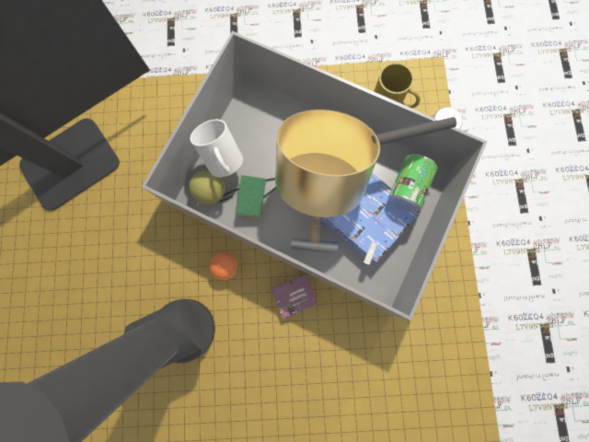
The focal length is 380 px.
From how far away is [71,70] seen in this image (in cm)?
73.2

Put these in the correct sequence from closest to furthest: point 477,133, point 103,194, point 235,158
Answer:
1. point 235,158
2. point 103,194
3. point 477,133

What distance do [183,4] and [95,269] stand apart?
157.2 centimetres

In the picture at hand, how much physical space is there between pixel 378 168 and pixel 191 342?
59.2 centimetres

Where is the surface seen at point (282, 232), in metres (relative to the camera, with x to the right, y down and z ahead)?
(-0.030, 0.028, 0.918)

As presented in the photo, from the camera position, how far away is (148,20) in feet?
6.210

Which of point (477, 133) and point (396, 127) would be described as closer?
point (396, 127)

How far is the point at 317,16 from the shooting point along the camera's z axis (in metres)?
1.874

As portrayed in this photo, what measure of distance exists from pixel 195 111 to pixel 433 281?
0.673 meters

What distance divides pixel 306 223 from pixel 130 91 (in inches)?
23.28

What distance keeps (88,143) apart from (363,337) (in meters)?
0.842

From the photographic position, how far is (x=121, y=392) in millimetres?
459

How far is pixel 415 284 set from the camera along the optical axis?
0.775m

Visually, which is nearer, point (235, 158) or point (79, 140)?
point (235, 158)

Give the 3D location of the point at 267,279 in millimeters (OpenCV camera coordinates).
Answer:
(-65, 140, 901)

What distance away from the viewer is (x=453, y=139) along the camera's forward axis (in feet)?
2.674

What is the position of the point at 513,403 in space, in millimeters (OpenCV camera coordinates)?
(892, 743, 1525)

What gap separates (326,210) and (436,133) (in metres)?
0.319

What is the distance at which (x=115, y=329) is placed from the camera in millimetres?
888

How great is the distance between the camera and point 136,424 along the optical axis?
0.848 m

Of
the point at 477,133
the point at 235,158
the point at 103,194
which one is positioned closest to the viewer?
the point at 235,158

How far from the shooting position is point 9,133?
2.411 feet
